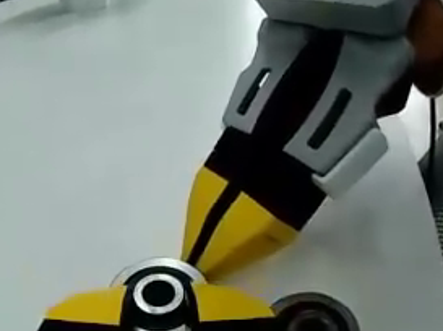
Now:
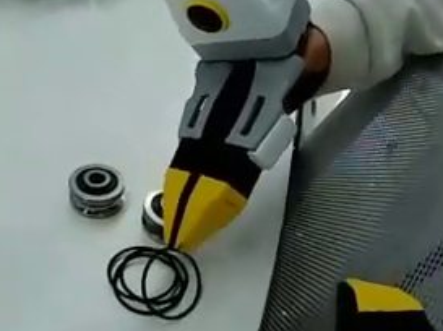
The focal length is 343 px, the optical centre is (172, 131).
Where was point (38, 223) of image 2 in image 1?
out of view
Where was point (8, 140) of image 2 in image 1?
[6, 214]
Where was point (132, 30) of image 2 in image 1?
[163, 33]
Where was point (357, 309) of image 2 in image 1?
on the gripper
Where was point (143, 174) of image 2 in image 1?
hidden
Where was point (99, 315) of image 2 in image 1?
out of view
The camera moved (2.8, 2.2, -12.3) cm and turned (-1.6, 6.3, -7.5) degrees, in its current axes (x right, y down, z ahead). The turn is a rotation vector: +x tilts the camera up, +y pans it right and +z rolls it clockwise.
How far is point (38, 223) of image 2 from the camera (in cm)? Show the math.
Match in image 1: out of view, so can't triangulate
Depth by eye ≈ 22.7 cm
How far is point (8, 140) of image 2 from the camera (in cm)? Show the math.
Match in image 1: (6, 214)
Lens distortion: too large to triangulate
Depth by eye ≈ 30.1 cm
